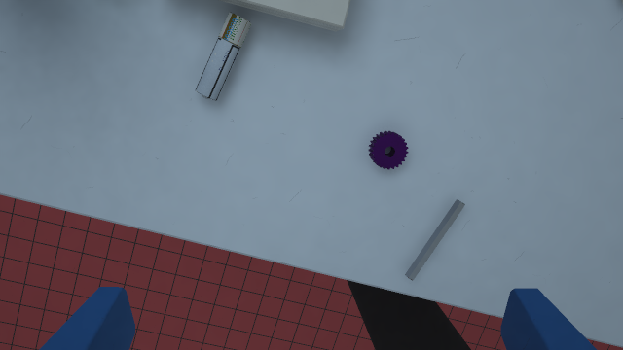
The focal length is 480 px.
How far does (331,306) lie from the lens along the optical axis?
1.27 metres

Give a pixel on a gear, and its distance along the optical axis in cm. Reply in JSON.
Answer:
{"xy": [394, 153], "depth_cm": 30.6}

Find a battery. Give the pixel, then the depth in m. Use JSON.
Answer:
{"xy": [223, 56], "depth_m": 0.276}

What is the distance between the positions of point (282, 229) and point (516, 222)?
16.4 cm

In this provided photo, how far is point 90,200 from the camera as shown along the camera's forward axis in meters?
0.30

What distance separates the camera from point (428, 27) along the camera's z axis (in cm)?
29.9

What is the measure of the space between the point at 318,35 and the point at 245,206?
0.386 ft

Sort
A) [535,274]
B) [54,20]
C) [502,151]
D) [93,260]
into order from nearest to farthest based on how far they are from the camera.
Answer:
[54,20] < [502,151] < [535,274] < [93,260]

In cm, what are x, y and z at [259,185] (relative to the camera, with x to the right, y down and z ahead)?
(-3.4, 0.7, 31.1)

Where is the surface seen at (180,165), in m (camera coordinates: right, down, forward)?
(-0.082, -0.006, 0.302)

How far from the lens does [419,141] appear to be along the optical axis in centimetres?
31.6

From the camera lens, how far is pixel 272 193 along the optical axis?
1.027 feet

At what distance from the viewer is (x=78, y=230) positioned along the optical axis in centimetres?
114.8

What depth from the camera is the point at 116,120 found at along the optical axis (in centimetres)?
29.1

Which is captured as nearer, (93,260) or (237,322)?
(93,260)

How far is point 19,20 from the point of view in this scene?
27.3 centimetres

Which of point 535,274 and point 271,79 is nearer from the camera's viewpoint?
point 271,79

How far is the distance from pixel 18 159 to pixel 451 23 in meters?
0.28

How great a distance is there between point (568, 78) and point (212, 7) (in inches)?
9.19
